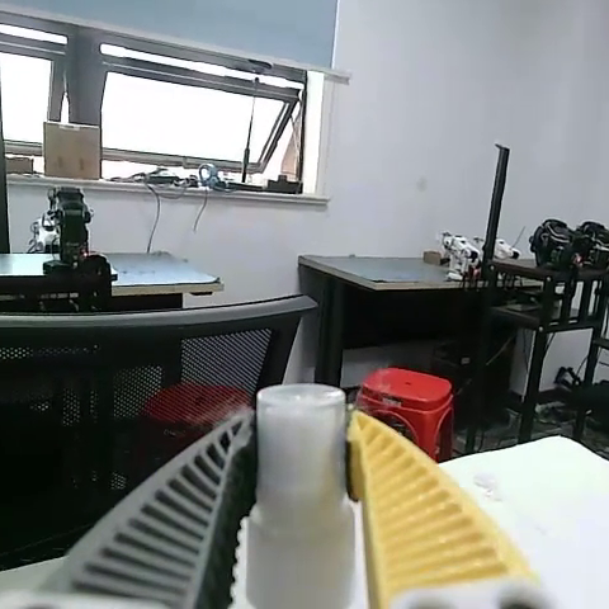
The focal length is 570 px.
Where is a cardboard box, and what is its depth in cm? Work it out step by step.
Location: (70, 145)
Edges: (70, 176), (73, 124)
Size in pixels = √((73 − 70)² + (176 − 124)²) = 52 px
Physical size ≈ 19.1 cm
Depth = focal length × physical size ÷ size in pixels = 570 × 19.1 ÷ 52 = 209.4 cm
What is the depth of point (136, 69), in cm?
224.9
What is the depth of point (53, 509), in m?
0.646
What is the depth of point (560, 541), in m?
0.525
